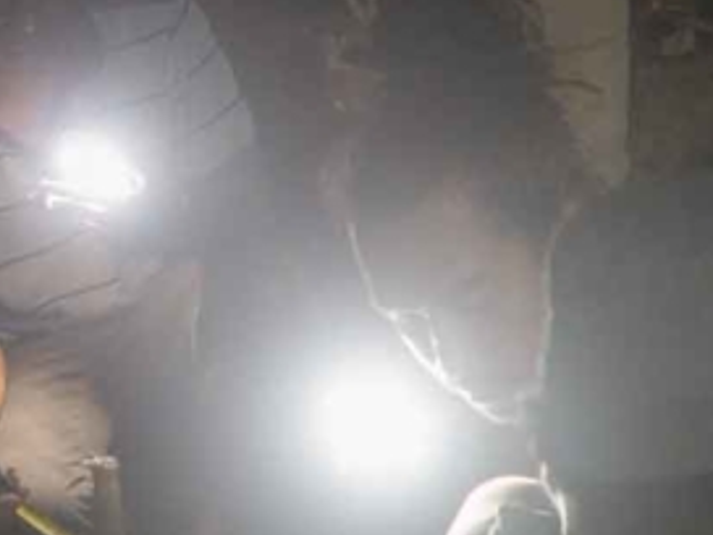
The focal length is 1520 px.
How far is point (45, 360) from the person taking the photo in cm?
527

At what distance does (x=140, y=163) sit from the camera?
520 centimetres

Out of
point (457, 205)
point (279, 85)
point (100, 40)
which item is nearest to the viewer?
point (457, 205)

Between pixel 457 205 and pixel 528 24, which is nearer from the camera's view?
pixel 457 205

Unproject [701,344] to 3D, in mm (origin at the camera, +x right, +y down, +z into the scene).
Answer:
(451, 104, 2055)

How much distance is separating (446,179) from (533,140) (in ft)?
1.57

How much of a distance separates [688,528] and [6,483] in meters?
3.01

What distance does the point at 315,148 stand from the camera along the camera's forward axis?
6.68 meters

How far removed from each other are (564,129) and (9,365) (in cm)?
205

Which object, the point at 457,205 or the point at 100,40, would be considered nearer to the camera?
the point at 457,205

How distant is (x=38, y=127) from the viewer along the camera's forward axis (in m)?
4.96

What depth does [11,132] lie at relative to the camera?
4.92 m

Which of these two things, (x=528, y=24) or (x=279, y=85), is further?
(x=279, y=85)

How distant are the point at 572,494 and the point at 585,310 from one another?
0.25 metres

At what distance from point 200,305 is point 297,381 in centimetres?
48

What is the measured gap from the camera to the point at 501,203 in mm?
3820

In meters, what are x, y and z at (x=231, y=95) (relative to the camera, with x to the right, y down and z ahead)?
(-0.44, -0.60, 5.36)

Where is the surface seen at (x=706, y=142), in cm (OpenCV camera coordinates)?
(169, -59, 768)

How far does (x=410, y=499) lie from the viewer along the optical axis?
5.20m

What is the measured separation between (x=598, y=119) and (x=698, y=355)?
3.42 meters

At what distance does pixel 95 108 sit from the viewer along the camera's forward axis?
506 cm

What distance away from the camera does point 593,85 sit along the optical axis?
5377 mm

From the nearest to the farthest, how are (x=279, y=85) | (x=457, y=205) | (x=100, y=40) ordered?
(x=457, y=205) < (x=100, y=40) < (x=279, y=85)
